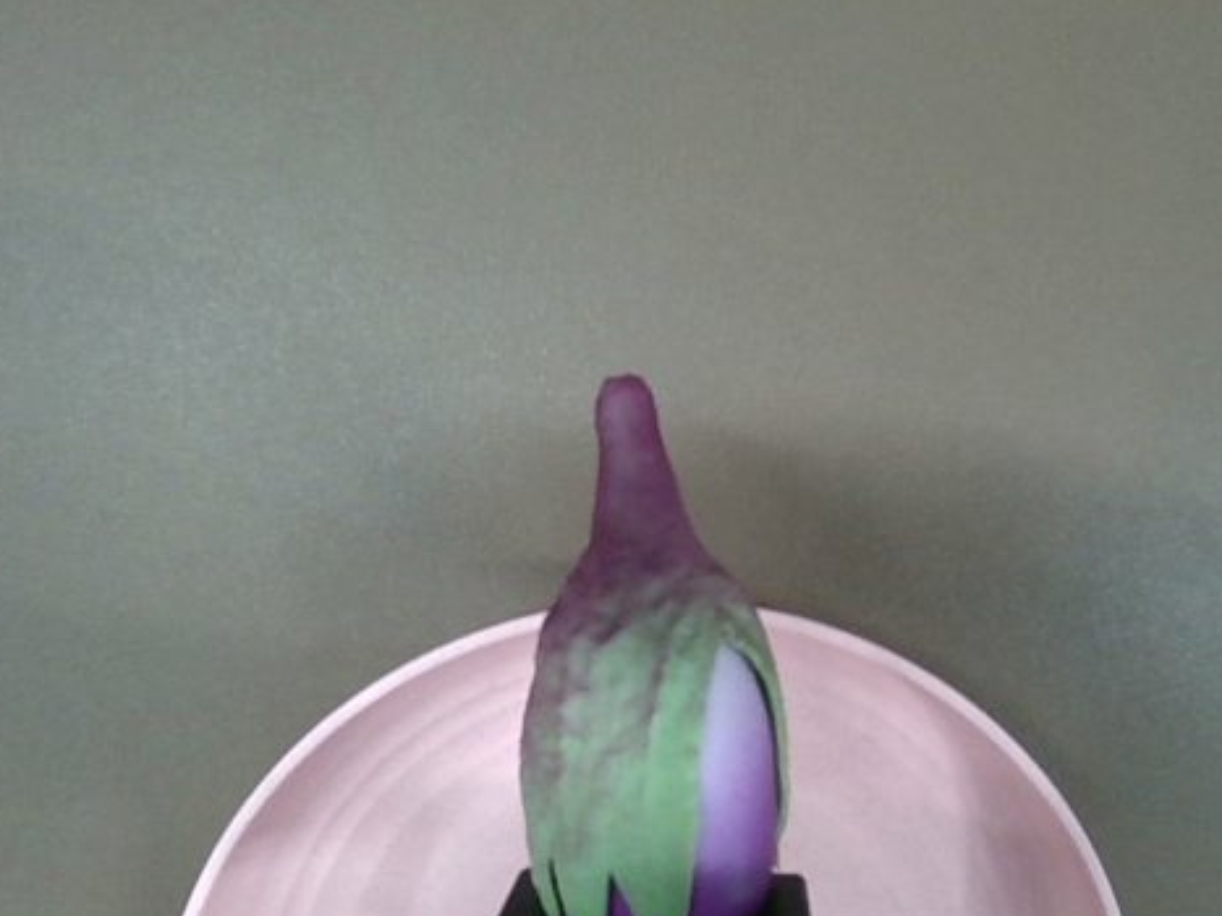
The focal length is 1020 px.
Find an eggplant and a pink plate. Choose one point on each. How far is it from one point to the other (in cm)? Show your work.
Eggplant: at (652, 726), depth ≈ 12.3 cm
Pink plate: at (362, 870), depth ≈ 20.8 cm
Difference across the image ≈ 7.8 cm
Depth difference = 20.8 − 12.3 = 8.5 cm
Distance = √(difference across the image² + depth difference²) = √(7.8² + 8.5²) = 11.5 cm
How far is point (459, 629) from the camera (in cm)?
21.5
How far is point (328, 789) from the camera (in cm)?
19.8
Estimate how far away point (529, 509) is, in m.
0.21
